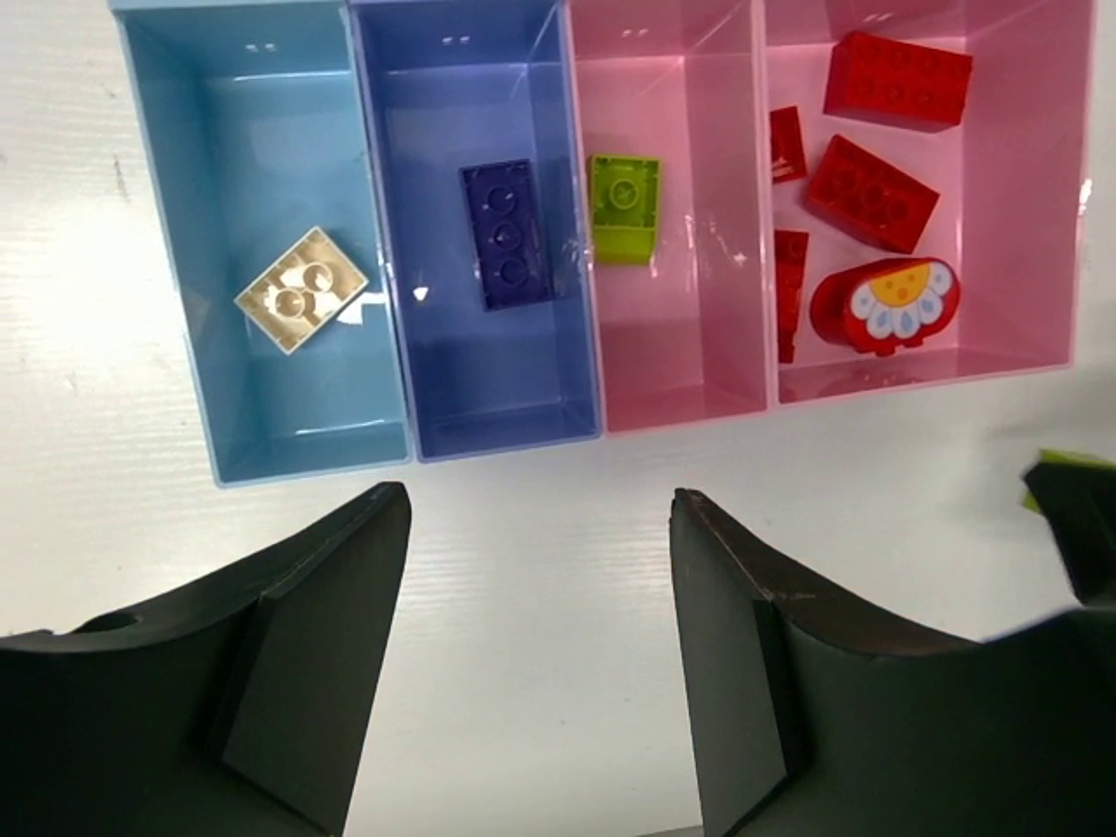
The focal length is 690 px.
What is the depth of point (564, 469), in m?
0.353
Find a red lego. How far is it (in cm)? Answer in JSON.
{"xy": [893, 82], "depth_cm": 31.8}
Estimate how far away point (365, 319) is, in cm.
31.6
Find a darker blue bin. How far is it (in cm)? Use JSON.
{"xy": [466, 77], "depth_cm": 30.3}
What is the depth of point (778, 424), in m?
0.369
